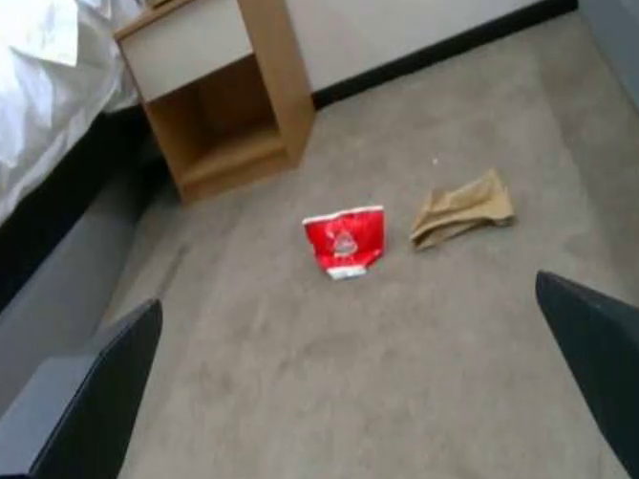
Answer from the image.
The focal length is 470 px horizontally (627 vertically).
Q1. Tell me if the surface at (537, 33) is beyond 79 cm from the camera.
A1. Yes.

Q2. depth from camera for the surface at (144, 153)
Use a full sentence.
A2. The surface at (144, 153) appears at a camera distance of 157 cm.

Q3. Between the surface at (560, 67) and the surface at (116, 178), how much farther out is the latter? Use a full sentence.
A3. Along the optical axis, the surface at (116, 178) is offset behind the surface at (560, 67) by 25 cm.

Q4. Looking at this photo, would you say the surface at (79, 141) is nearer to the camera than the surface at (554, 468)?
A4. No.

Q5. Depth of the surface at (244, 20) from the viewer? Use a full sentence.
A5. The surface at (244, 20) is at a depth of 121 cm.

Q6. If you measured straight from the surface at (79, 141) to the surface at (244, 20) with a ruler, what would you get? Use a full sentence.
A6. The segment joining the surface at (79, 141) and the surface at (244, 20) has a length of 50 cm.

